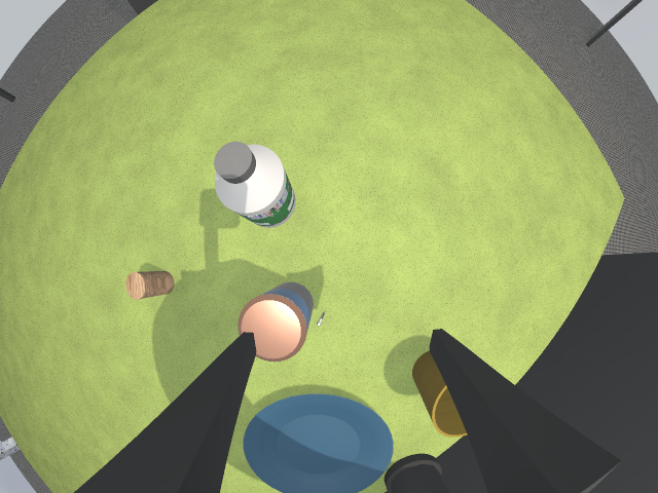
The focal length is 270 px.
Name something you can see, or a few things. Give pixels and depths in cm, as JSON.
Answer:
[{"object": "plate", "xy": [318, 445], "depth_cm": 30.8}, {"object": "bottle", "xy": [254, 184], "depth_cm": 20.7}, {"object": "cylinder", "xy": [148, 283], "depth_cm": 26.2}, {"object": "can", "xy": [278, 320], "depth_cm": 19.1}]

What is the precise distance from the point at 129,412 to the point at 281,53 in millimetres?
629

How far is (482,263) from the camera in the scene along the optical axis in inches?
13.03

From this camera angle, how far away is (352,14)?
35.3cm

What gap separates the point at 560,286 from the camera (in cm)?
33.2

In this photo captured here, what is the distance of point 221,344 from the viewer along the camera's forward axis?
31.9 cm

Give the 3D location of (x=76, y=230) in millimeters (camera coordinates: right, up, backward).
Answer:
(-428, 27, -323)

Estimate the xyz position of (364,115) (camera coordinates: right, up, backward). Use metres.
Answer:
(0.048, 0.178, -0.340)

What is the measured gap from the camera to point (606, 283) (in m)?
0.433

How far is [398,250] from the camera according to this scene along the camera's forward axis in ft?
1.082

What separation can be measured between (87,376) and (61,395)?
0.145m

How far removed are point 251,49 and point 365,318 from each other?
17.20 inches

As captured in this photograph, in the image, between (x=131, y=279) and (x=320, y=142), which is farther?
(x=320, y=142)

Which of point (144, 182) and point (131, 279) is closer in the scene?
point (131, 279)

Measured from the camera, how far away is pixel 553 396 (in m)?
0.362

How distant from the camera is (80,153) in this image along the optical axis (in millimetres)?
331

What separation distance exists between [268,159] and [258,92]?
198mm

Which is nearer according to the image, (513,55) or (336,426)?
(336,426)
